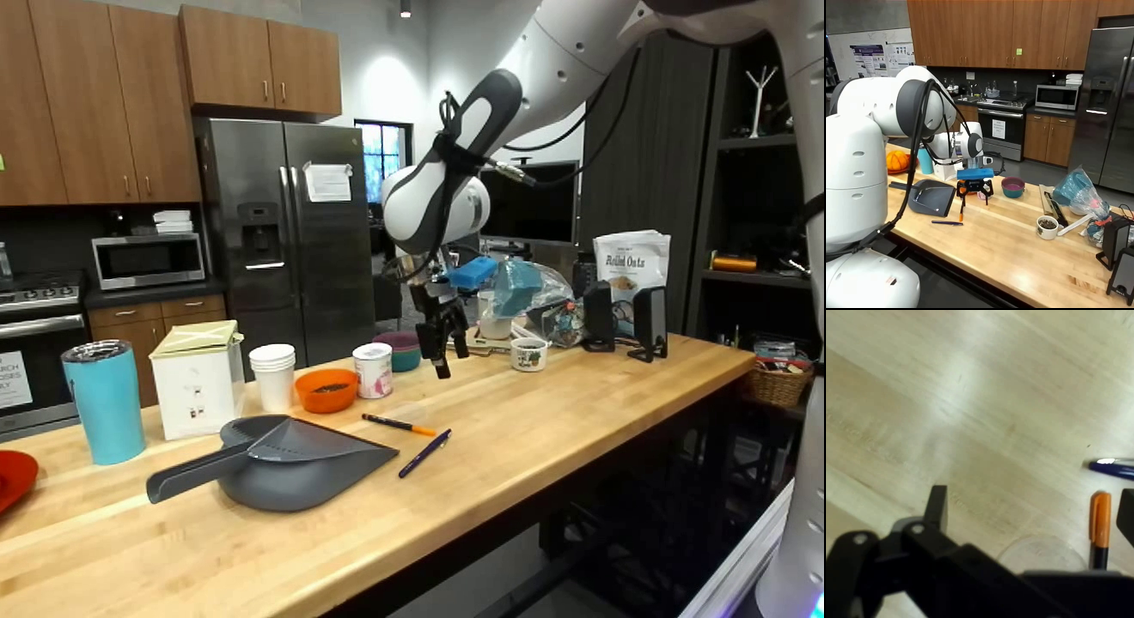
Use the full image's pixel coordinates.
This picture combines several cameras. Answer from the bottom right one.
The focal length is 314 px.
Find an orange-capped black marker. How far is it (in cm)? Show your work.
Pixel: (1101, 519)
Endpoints: (1089, 530), (1109, 531)
Size in the image = √((1109 - 1089)² + (531 - 530)²) = 20 px
Real size ≈ 1.6 cm
Depth = focal length × real size / size in the image = 314 × 1.6 / 20 = 25.1 cm
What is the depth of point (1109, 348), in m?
0.24
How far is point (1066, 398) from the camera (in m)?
0.24
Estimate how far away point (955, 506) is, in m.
0.26
